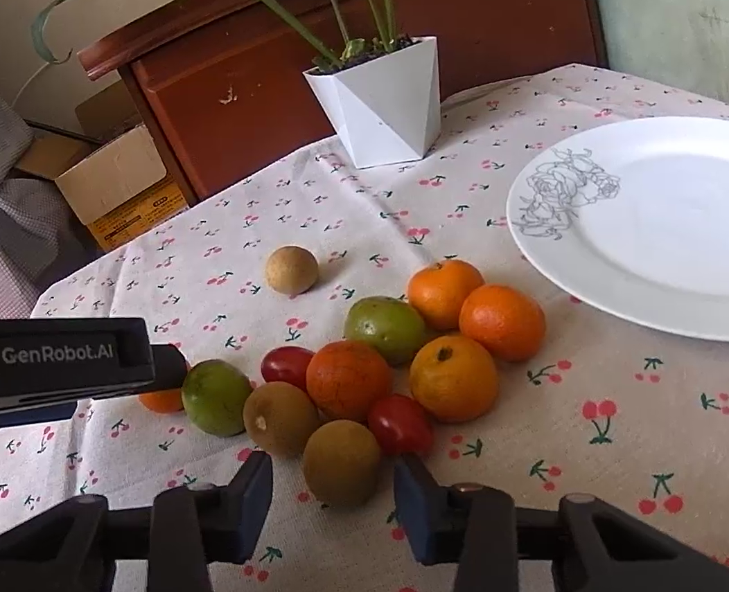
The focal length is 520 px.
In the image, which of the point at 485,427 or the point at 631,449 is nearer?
the point at 631,449

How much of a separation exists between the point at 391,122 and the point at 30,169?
43.3 centimetres

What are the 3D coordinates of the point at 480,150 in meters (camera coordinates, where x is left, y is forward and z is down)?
(-0.085, 0.360, -0.106)

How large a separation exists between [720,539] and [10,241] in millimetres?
621

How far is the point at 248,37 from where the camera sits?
381 millimetres

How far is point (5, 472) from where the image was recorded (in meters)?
0.226

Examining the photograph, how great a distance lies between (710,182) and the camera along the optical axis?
0.233 metres

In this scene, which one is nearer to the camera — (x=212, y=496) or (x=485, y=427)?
(x=212, y=496)

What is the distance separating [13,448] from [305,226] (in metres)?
0.236

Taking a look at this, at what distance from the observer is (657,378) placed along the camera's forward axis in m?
0.165

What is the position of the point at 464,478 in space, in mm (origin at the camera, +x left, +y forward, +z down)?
(-34, 160, 60)

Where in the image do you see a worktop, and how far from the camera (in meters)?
[685,432], 0.144 meters

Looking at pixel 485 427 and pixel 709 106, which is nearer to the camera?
pixel 485 427

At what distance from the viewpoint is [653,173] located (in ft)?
0.844

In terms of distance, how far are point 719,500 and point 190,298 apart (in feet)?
0.976

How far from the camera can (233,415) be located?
0.648 ft

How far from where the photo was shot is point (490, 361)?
0.569 feet

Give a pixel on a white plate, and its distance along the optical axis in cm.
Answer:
(706, 224), 21.2 cm

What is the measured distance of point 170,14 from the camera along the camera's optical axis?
0.340 meters
